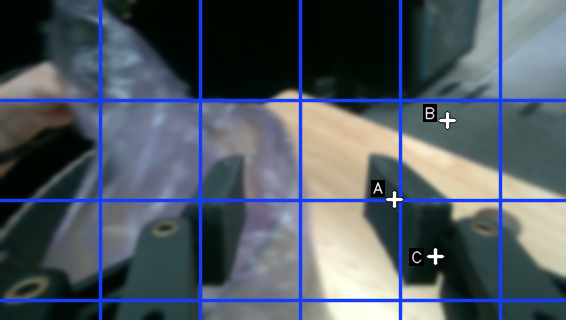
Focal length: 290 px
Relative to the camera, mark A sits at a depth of 8.3 centimetres.
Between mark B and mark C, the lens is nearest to mark C.
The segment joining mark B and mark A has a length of 160.9 centimetres.
